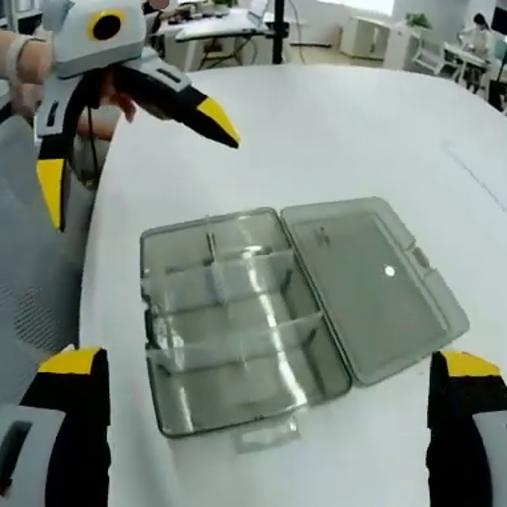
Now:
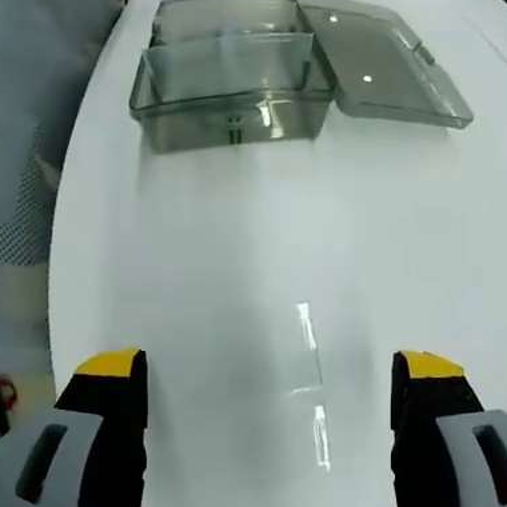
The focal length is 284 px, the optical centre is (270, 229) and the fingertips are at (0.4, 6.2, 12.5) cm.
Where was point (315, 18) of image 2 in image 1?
[306, 240]
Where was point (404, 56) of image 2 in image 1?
[399, 256]
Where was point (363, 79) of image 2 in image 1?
[366, 326]
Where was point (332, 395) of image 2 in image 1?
out of view
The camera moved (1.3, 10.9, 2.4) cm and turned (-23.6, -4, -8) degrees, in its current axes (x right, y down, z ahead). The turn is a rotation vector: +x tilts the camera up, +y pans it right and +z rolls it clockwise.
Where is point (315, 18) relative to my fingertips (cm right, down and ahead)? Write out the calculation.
Same point in image 1: (306, 240)
Lens distortion: too large to triangulate
Depth ≈ 20.1 cm
Right of the camera ≈ 4.1 cm
Down from the camera ≈ -19.1 cm
Offset = (right, down, depth) - fingertips = (4.1, -19.1, 20.1) - (0.4, 6.2, 12.5) = (3.7, -25.3, 7.6) cm
Would the fingertips close on that exact spot? no
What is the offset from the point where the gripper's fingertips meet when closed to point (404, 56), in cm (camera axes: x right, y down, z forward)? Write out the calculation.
Same point in image 1: (399, 256)
Lens distortion: too large to triangulate
Depth ≈ 19.6 cm
Right of the camera ≈ 12.0 cm
Down from the camera ≈ -15.4 cm
Offset = (right, down, depth) - fingertips = (12.0, -15.4, 19.6) - (0.4, 6.2, 12.5) = (11.6, -21.6, 7.1) cm
Would the fingertips close on that exact spot? no
